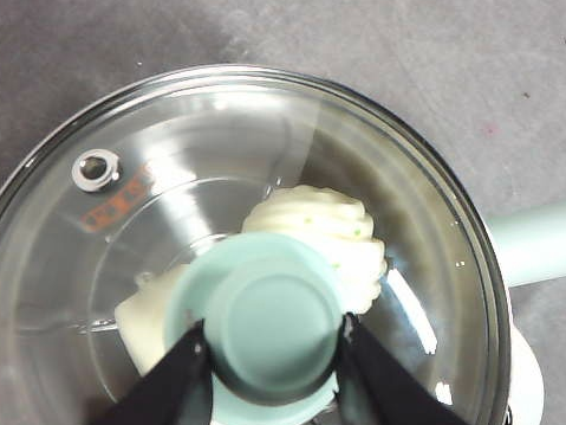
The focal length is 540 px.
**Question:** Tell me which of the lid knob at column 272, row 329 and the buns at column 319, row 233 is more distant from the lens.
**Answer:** The buns

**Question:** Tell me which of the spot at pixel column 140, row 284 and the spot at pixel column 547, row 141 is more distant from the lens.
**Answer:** The spot at pixel column 547, row 141

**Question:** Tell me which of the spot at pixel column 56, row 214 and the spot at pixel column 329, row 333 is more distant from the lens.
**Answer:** The spot at pixel column 56, row 214

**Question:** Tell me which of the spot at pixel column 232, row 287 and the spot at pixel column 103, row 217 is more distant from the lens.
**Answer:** The spot at pixel column 103, row 217

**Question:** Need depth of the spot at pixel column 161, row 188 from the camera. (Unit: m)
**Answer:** 0.179 m

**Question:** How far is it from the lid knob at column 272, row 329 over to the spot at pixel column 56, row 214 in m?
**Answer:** 0.085 m

